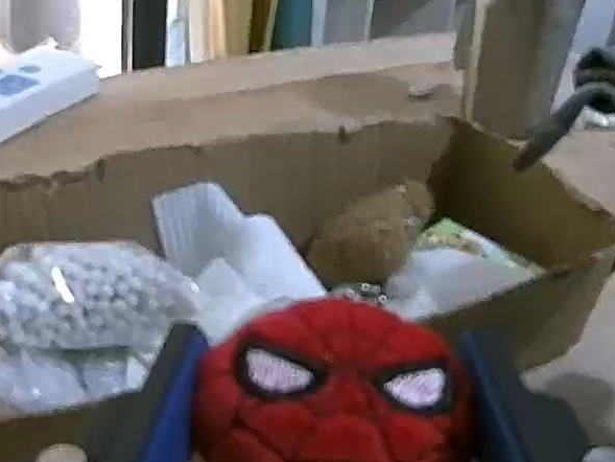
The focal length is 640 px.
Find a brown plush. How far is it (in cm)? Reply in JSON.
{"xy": [376, 224], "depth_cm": 27.7}
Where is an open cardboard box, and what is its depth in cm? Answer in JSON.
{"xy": [543, 286], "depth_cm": 22.3}
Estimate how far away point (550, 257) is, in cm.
29.6
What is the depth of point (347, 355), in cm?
10.4
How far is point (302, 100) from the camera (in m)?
0.507
